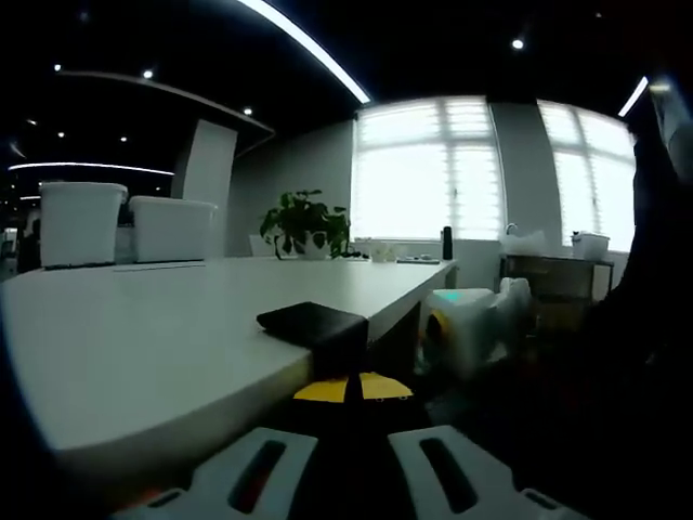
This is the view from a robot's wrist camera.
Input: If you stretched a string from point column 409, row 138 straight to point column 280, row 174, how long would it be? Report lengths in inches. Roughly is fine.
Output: 79
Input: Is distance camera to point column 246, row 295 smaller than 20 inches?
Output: yes
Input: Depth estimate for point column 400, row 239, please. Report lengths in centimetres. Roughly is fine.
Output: 238
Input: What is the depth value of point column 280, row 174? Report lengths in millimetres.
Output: 3221
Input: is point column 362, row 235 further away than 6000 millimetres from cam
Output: no
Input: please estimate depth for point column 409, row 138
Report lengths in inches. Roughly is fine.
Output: 92
